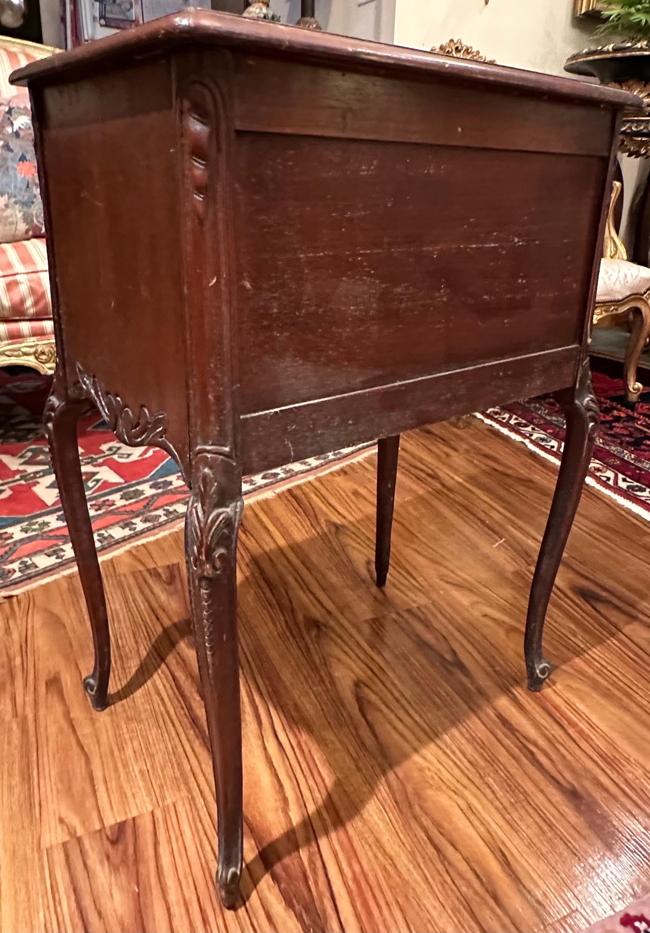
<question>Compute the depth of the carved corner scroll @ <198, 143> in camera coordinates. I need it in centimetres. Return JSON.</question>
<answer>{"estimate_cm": 66.7}</answer>
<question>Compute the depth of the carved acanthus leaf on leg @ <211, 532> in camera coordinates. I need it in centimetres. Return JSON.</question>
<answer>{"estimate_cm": 75.0}</answer>
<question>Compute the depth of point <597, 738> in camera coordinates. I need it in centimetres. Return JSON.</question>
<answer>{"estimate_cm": 109.4}</answer>
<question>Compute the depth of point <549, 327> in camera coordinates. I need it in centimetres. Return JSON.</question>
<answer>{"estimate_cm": 96.1}</answer>
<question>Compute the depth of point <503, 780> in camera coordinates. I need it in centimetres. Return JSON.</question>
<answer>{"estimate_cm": 103.0}</answer>
